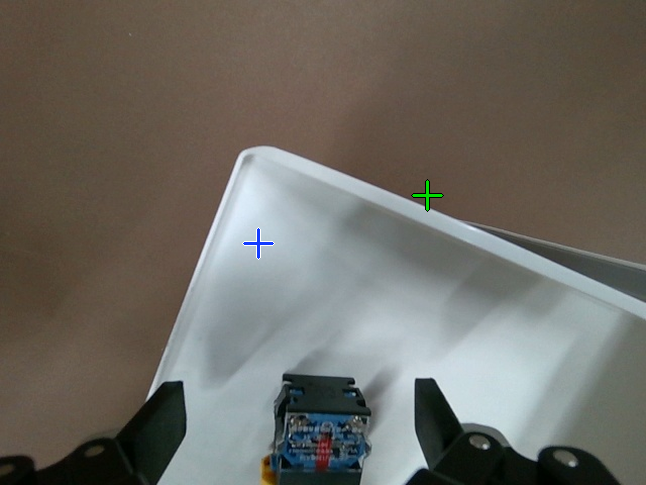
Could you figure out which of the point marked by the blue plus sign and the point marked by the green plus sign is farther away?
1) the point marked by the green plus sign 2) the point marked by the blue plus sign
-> 1)
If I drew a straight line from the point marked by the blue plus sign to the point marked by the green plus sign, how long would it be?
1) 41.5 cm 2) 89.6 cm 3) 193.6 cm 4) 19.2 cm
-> 4)
